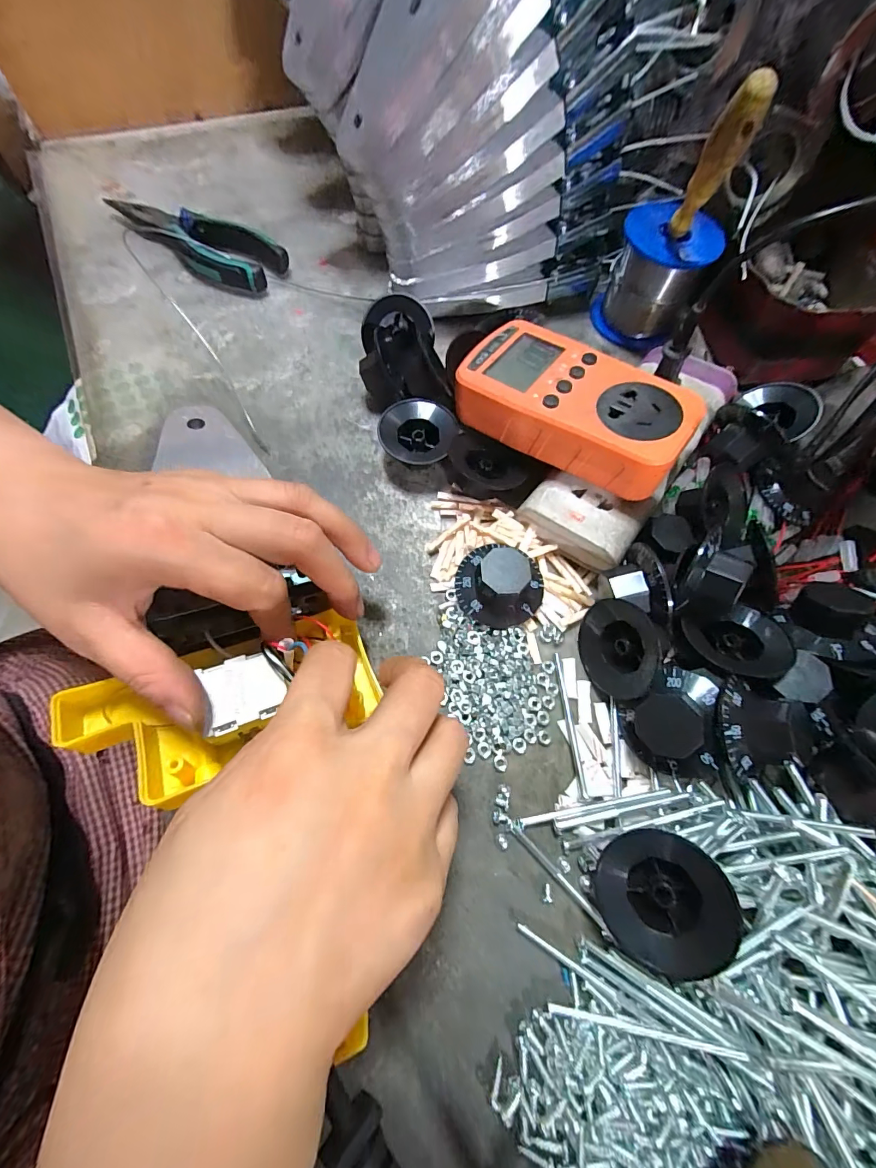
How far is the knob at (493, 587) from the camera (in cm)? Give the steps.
Edge pixels: (454, 587), (543, 587)
Actual span ≈ 4.8 cm
Apparent span = 543 - 454 = 89 px
Focal length ≈ 430 px
Depth = focal length × actual span / apparent span = 430 × 4.8 / 89 = 23.2 cm
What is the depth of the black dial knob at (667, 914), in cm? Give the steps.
Edge pixels: (667, 831), (667, 981)
Actual span ≈ 5.9 cm
Apparent span = 981 - 831 = 150 px
Depth = focal length × actual span / apparent span = 430 × 5.9 / 150 = 16.9 cm
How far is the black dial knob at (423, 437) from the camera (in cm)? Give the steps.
Edge pixels: (377, 431), (459, 431)
Actual span ≈ 5.2 cm
Apparent span = 459 - 377 = 82 px
Depth = focal length × actual span / apparent span = 430 × 5.2 / 82 = 27.3 cm
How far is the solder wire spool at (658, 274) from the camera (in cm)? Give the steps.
Edge pixels: (700, 210), (625, 349)
Actual span ≈ 11.8 cm
Apparent span = √((700 - 625)² + (349 - 210)²) = 158 px
Depth = focal length × actual span / apparent span = 430 × 11.8 / 158 = 32.1 cm
